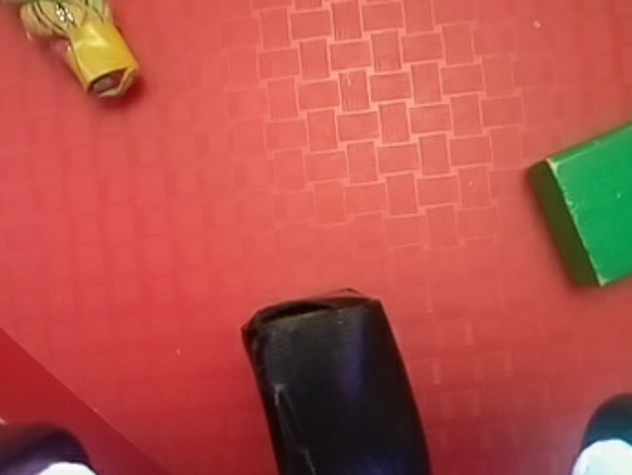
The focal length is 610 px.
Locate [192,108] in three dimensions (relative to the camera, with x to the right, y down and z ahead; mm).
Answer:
(-30, -32, 147)

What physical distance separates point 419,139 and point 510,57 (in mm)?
30

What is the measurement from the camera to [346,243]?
0.147 meters

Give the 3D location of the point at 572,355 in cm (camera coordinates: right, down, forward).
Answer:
(6.2, 2.9, 14.5)

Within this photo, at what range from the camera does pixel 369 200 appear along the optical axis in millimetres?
147

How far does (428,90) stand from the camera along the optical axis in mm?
147

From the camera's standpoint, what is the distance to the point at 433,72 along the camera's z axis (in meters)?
0.147

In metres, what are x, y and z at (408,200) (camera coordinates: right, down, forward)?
(0.022, -0.009, 0.147)

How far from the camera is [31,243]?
14.8 centimetres

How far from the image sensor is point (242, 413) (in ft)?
0.482

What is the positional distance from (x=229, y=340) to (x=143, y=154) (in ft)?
0.165

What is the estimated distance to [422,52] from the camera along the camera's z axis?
14.7 cm

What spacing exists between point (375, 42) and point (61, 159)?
0.271 feet

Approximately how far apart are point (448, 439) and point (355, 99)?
3.37 inches

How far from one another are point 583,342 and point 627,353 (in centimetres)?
1.1

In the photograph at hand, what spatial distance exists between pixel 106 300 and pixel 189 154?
0.041m

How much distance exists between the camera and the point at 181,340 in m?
0.148

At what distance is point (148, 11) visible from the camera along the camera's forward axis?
14.7cm
